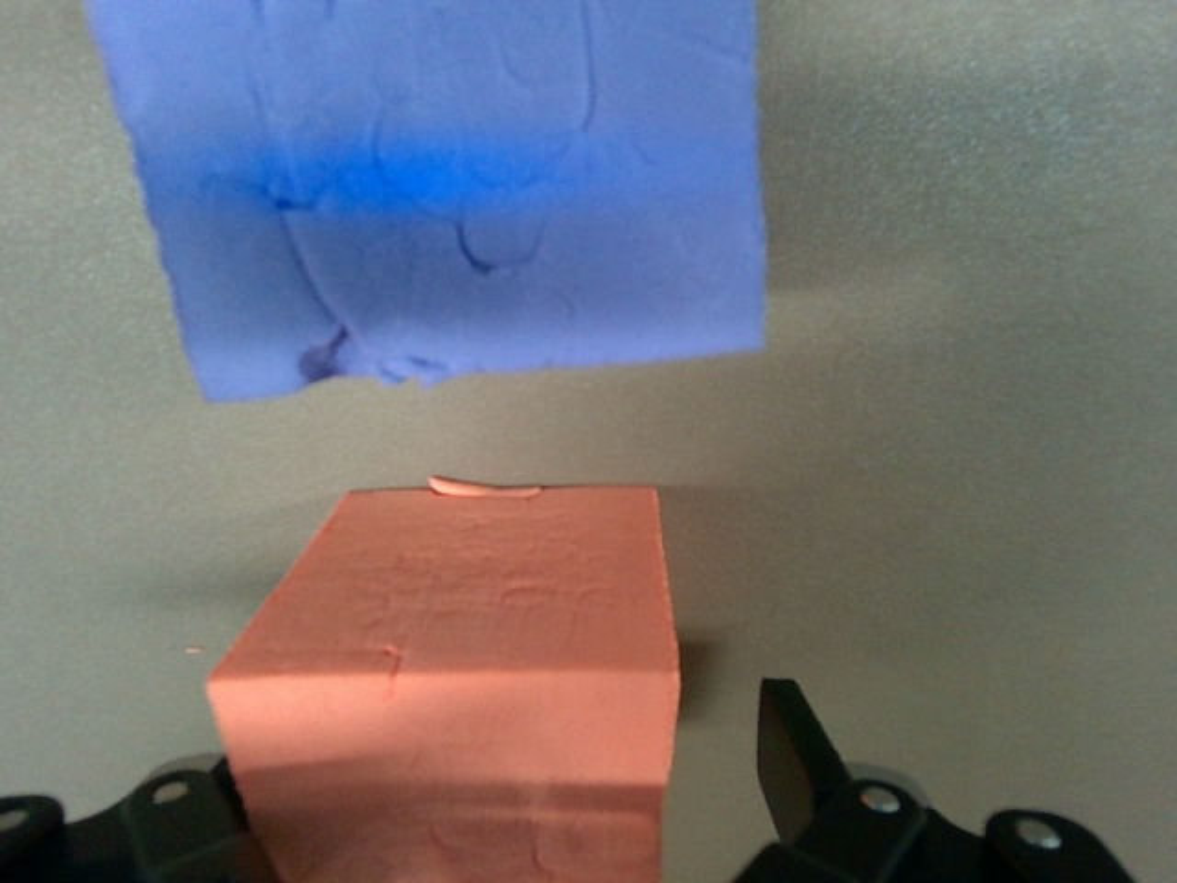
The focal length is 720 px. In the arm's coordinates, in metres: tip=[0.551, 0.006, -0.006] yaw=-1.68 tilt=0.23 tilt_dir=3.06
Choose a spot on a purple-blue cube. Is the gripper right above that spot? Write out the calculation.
Purple-blue cube: at (440, 183)
Where the gripper would land: (549, 714)
Error right in the picture ≈ -0.003 m
Error up in the picture ≈ 0.113 m
Picture right, in the arm's axes = (cos(yaw), sin(yaw)) = (cos(-1.68), sin(-1.68)) = (-0.109, -0.994)
Picture up, in the arm's axes = (-sin(yaw), cos(yaw)) = (0.994, -0.109)
Move = error right × picture right + error up × picture up = -0.003 × (-0.109, -0.994) + 0.113 × (0.994, -0.109) = (0.113, -0.009) m
New position = tip + move = (0.551, 0.006) + (0.113, -0.009) = (0.664, -0.003) m
Length of the move = √(0.113² + (-0.009)²) = 0.113 m
Lined up (within 0.02 m)? 0.113 ≥ 0.02, so no
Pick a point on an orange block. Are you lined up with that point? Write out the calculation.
Orange block: at (460, 679)
Where the gripper would land: (549, 714)
Error right in the picture ≈ -0.008 m
Error up in the picture ≈ 0.051 m
Picture right, in the arm's axes = (cos(yaw), sin(yaw)) = (cos(-1.68), sin(-1.68)) = (-0.109, -0.994)
Picture up, in the arm's axes = (-sin(yaw), cos(yaw)) = (0.994, -0.109)
Move = error right × picture right + error up × picture up = -0.008 × (-0.109, -0.994) + 0.051 × (0.994, -0.109) = (0.052, 0.002) m
New position = tip + move = (0.551, 0.006) + (0.052, 0.002) = (0.603, 0.008) m
Length of the move = √(0.052² + 0.002²) = 0.052 m
Lined up (within 0.02 m)? 0.052 ≥ 0.02, so no
